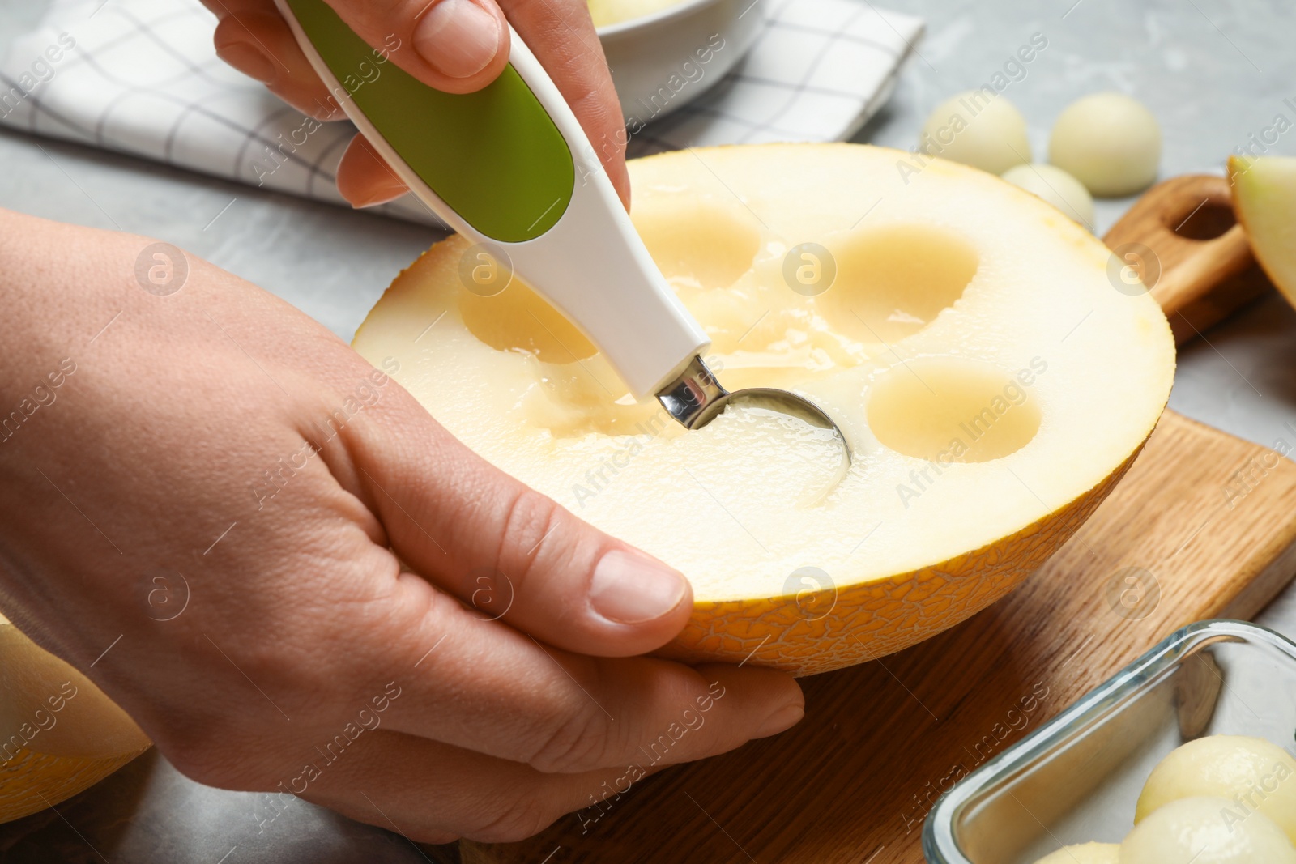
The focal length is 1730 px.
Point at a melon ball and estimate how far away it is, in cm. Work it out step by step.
Pixel: (1107, 144)
Endpoints: (1054, 123), (1159, 163)
Size in pixels = sqrt((1159 - 1054)**2 + (163 - 123)**2) = 112 px
True size ~ 2.7 cm
Distance from the camera = focal length * true size / size in pixels = 1730 * 2.7 / 112 = 41.7 cm
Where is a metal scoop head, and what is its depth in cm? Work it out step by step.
Pixel: (713, 399)
Endpoints: (658, 391), (840, 427)
Size in pixels = sqrt((840 - 658)**2 + (427 - 391)**2) = 186 px
True size ~ 3.0 cm
Distance from the camera = focal length * true size / size in pixels = 1730 * 3.0 / 186 = 27.9 cm
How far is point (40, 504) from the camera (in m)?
0.233
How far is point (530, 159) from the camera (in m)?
0.269
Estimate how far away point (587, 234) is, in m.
0.275
